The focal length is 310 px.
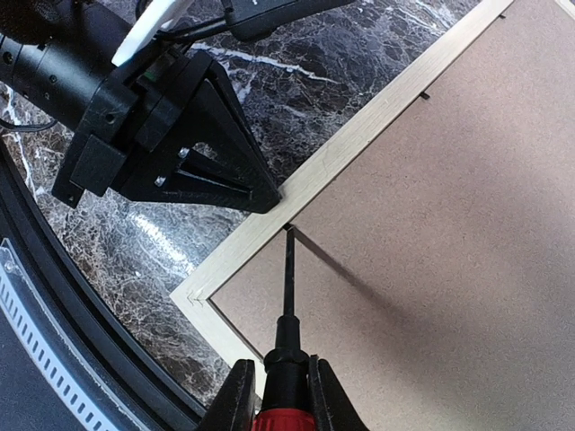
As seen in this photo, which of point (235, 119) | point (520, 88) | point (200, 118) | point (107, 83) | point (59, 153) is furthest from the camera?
point (59, 153)

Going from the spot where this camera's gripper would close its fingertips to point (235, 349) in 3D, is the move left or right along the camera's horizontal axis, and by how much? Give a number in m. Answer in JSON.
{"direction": "left", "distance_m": 0.026}

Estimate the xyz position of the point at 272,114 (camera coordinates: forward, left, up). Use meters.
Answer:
(0.208, 0.005, 0.071)

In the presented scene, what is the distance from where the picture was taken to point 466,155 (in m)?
0.17

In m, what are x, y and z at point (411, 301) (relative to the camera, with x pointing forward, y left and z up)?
(0.167, -0.078, -0.050)

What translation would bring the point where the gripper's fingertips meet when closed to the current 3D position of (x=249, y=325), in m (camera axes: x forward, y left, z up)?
(0.081, 0.018, -0.013)

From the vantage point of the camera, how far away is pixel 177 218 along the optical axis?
0.688 feet

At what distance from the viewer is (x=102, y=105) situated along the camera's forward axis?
0.08 meters

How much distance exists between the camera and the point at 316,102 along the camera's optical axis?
0.670 ft

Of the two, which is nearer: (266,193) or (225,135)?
(225,135)

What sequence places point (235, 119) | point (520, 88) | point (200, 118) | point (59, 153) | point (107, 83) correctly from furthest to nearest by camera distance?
1. point (59, 153)
2. point (520, 88)
3. point (235, 119)
4. point (200, 118)
5. point (107, 83)

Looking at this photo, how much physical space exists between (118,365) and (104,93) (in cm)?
21.6

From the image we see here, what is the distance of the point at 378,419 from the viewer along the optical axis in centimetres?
15.9

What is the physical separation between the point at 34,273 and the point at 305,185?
264mm

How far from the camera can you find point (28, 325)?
0.22 m

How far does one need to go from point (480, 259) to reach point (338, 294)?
0.313 ft

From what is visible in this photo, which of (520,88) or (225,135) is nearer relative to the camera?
(225,135)

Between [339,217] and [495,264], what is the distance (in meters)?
0.11

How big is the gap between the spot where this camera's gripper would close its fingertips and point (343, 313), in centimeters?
8.4

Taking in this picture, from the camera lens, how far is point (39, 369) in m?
0.21

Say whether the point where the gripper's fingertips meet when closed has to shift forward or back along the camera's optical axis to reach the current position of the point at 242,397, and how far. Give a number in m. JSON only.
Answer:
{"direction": "back", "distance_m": 0.028}

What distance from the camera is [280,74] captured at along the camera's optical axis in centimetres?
21.0

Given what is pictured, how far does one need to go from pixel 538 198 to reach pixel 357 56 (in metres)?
0.17

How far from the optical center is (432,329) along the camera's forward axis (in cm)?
16.4

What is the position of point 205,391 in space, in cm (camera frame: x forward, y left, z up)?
(19.3, 5.4, -12.7)

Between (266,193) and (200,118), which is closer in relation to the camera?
(200,118)

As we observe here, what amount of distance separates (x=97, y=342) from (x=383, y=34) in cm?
33.7
